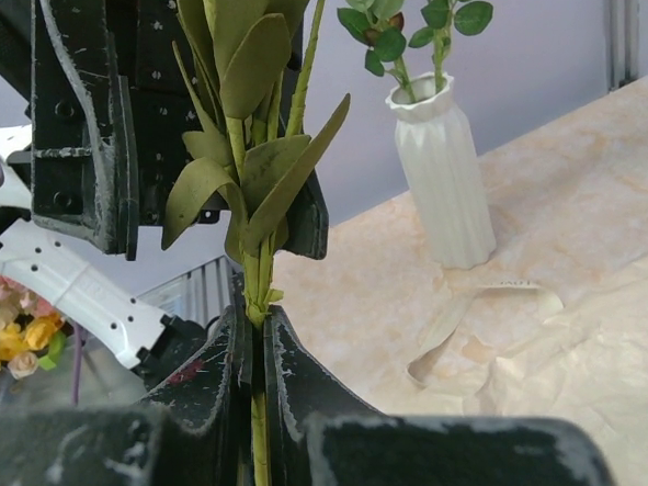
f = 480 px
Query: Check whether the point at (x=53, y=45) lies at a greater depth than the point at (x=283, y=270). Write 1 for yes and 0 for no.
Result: 0
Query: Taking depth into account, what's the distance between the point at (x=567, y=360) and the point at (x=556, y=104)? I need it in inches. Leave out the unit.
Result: 20.5
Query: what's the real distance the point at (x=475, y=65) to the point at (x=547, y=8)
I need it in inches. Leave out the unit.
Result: 5.0
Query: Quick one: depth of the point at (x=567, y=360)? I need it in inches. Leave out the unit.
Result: 19.4
